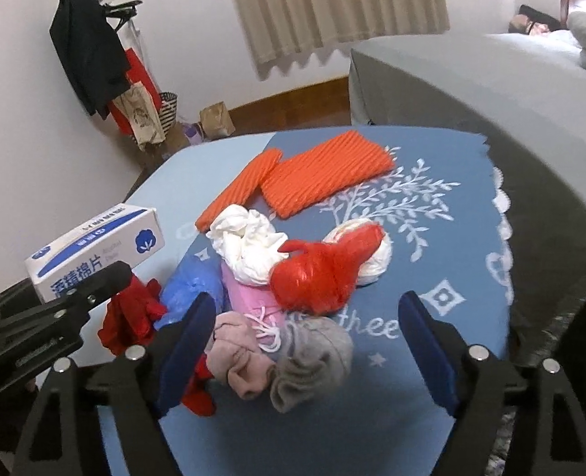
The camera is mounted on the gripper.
* **depth at pixel <133, 237>:** 170 mm
* **Distance (pixel <387, 258>, pixel <125, 187>):** 1700 mm
* **camera depth of pixel <125, 187>:** 1469 mm
